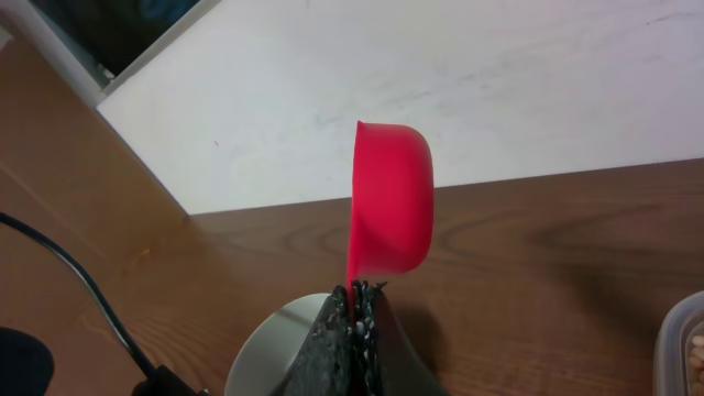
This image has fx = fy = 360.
how far left right up down to get on the bowl near (270,341)
(in m) Roughly is fine. Answer in a sentence.
That's 0.07 metres to the left and 0.18 metres down.
how far left right up down to get on the scoop near (391,204)
(in m) Roughly is fine. Answer in a sentence.
That's 0.01 metres to the right and 0.03 metres up.
Along the approach axis only, how far from the fingertips to the bowl near (270,341), in m? Roughly is fine. Tell me briefly.
Around 0.16 metres to go.
